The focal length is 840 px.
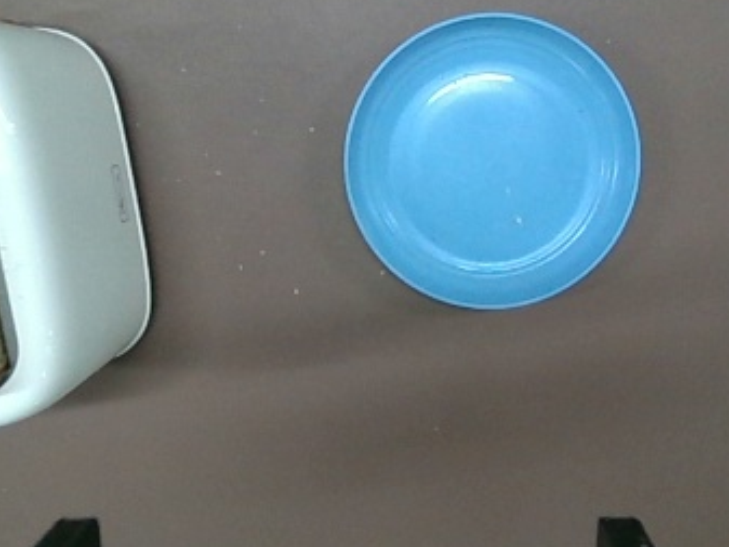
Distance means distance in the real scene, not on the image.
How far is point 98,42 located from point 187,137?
88mm

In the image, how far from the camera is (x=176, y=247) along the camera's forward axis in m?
0.602

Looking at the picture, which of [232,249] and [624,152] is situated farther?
[232,249]

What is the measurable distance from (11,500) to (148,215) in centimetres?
24.2

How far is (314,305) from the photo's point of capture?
23.81 inches

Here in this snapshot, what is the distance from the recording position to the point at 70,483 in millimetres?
642

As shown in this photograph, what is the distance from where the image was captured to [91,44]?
1.893 ft

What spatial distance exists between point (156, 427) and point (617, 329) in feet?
1.123

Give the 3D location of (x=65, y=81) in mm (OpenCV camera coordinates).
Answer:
(-178, -116, 502)

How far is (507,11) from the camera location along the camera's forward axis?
0.557 meters

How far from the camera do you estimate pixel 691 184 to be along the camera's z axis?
57.3 cm

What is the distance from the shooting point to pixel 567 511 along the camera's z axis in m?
0.625

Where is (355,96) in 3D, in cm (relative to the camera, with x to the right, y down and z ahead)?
(-0.6, -12.3, 57.4)

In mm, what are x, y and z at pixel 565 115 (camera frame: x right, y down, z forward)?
(137, -107, 558)

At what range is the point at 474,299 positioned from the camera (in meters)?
0.578

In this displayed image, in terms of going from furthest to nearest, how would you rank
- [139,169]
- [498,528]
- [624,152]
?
[498,528] → [139,169] → [624,152]

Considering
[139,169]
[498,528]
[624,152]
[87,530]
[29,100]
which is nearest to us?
[87,530]

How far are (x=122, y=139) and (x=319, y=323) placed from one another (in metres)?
0.186

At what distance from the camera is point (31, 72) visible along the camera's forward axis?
46.2cm

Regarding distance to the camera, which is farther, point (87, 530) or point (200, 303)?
point (200, 303)

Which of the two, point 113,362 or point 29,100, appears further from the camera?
point 113,362

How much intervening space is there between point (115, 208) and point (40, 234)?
10.0cm

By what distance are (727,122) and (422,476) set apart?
0.334 meters
